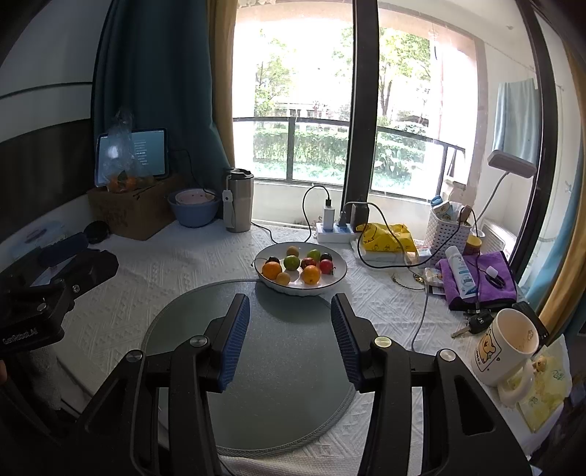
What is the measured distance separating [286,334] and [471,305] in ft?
1.166

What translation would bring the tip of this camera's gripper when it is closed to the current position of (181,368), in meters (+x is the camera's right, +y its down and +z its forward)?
(-0.037, 0.007, -0.069)

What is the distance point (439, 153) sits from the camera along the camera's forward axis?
5.634 feet

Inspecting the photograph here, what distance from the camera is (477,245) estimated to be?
0.423 m

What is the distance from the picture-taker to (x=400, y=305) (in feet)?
1.187

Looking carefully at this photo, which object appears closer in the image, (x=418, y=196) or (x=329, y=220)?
(x=329, y=220)

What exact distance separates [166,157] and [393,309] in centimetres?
73.6

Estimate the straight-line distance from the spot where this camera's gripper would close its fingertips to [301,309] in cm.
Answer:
24.4

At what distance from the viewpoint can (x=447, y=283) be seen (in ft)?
1.187

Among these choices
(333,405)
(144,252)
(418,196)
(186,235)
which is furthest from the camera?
(418,196)

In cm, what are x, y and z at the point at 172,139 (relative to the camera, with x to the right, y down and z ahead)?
(-38.9, -33.1, 62.1)

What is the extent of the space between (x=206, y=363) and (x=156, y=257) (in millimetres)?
485

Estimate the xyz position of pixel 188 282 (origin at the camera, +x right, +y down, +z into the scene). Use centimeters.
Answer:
(-19.9, 8.4, 40.4)

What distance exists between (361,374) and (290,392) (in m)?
0.210

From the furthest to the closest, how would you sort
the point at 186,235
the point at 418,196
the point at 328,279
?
the point at 418,196 → the point at 186,235 → the point at 328,279

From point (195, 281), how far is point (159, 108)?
1.885 feet

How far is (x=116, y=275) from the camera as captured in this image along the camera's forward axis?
0.383m

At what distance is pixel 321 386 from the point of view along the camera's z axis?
0.231 meters

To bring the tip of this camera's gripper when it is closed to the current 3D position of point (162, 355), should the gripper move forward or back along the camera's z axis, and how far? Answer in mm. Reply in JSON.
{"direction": "back", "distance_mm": 61}

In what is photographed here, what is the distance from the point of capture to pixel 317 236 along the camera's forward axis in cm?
58.0

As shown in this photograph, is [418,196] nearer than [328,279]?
No

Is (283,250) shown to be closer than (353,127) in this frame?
Yes

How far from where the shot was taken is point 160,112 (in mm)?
556

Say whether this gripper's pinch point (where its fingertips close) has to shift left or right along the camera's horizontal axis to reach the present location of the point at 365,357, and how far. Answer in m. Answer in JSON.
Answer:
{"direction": "right", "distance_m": 0.026}

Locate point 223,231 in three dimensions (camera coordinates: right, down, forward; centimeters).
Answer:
(-18.3, -2.0, 60.5)

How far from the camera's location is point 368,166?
59.6 cm

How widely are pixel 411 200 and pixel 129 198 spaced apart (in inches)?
81.97
